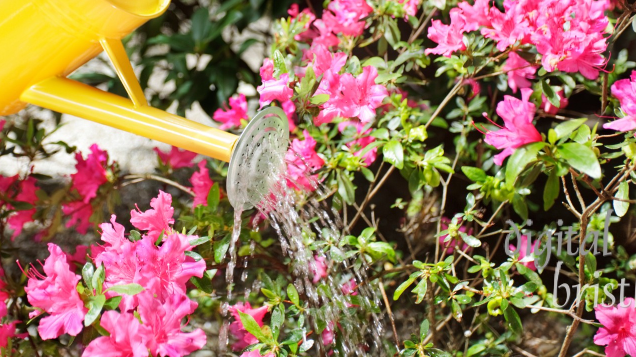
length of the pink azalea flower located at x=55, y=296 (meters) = 0.073
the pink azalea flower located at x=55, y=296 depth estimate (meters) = 0.796
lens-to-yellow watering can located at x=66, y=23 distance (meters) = 0.871
